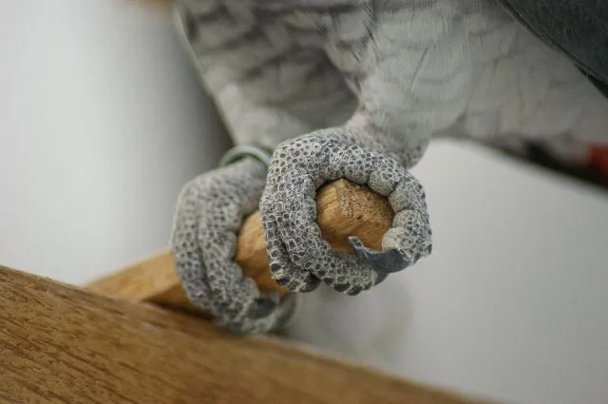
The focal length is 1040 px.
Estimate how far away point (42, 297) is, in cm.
25.8
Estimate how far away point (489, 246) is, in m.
0.31
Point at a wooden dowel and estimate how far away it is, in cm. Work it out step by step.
Pixel: (250, 251)
Opposite edges: (90, 288), (389, 205)
Size in the image = √((389 - 90)² + (288 - 205)²) = 310 px
True size ≈ 8.5 cm
Depth = focal length · true size / size in the image = 1040 · 8.5 / 310 = 28.5 cm
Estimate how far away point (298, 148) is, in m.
0.27
